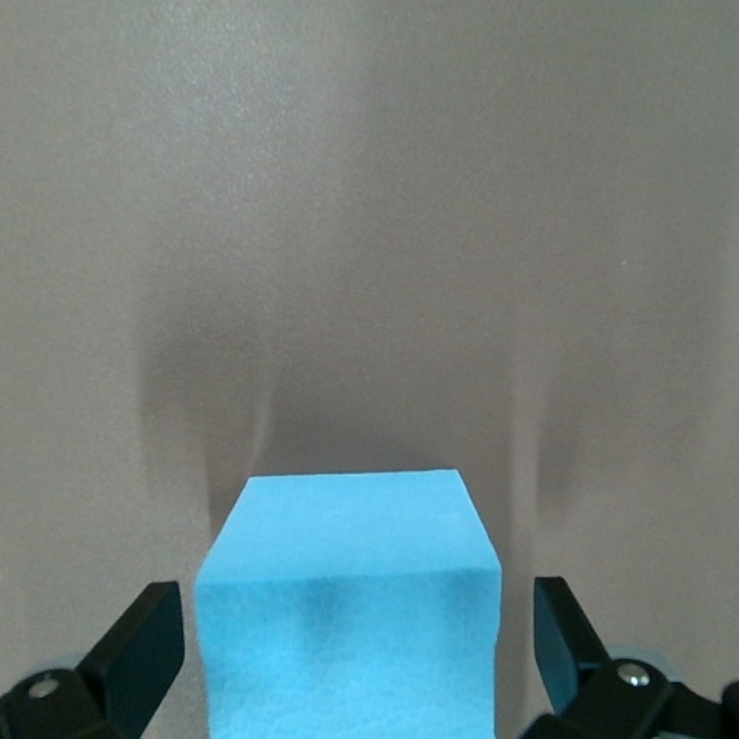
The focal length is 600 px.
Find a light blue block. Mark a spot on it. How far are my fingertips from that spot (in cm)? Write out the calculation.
Where the fingertips would meet: pixel (358, 589), depth ≈ 16.4 cm
Light blue block: pixel (348, 588), depth ≈ 11.4 cm
Ahead = object depth - fingertip depth = 11.4 - 16.4 = -5.0 cm
Right of the fingertips ≈ 0.1 cm
Down from the fingertips ≈ -1.8 cm
Straight-line distance = sqrt(ahead^2 + right^2 + down^2) = sqrt((-5.0)^2 + 0.1^2 + (-1.8)^2) = 5.3 cm
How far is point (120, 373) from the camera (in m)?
0.163
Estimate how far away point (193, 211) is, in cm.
15.7
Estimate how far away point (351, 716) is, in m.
0.118
